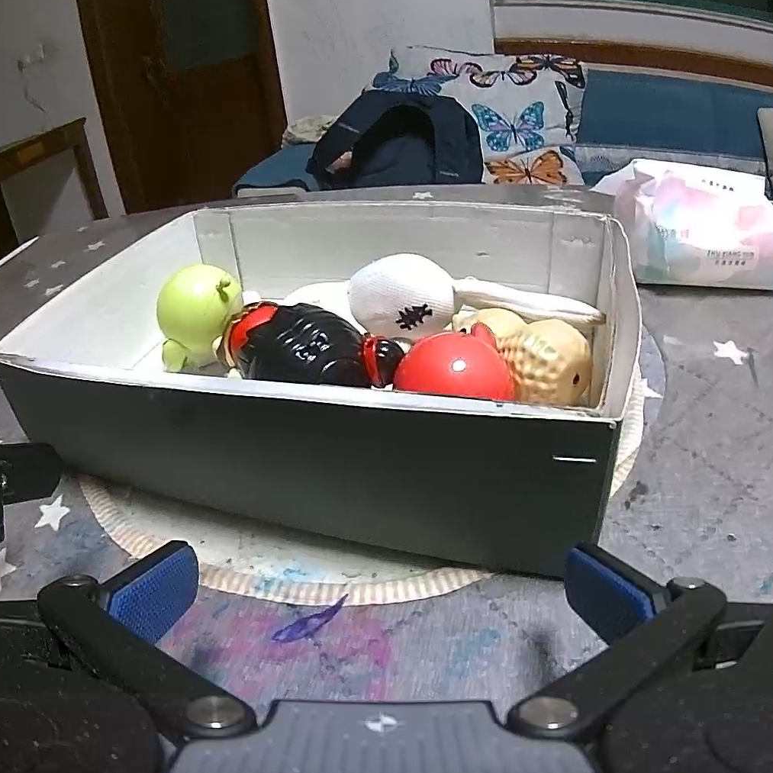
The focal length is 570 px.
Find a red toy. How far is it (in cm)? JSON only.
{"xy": [455, 365], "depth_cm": 21.6}
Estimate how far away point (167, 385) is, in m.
0.187
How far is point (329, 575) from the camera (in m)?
0.202
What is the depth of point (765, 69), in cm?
152.7
